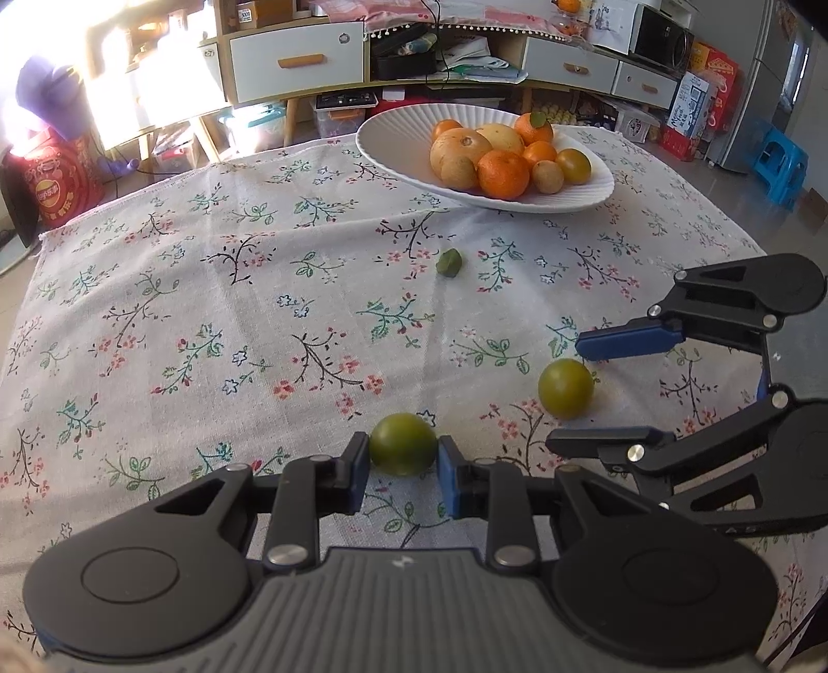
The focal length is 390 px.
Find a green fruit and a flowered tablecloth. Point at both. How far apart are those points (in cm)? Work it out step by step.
Green fruit: at (402, 443), depth ~ 14.8 cm
Flowered tablecloth: at (217, 321), depth ~ 20.8 cm
Offset in the image plane ~ 12.1 cm
Depth offset = 20.8 - 14.8 = 6.0 cm
Total distance = sqrt(offset in the image plane**2 + depth offset**2) = sqrt(12.1**2 + 6.0**2) = 13.5 cm
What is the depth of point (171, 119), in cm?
75.9
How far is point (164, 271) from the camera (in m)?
0.22
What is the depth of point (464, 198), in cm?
21.1
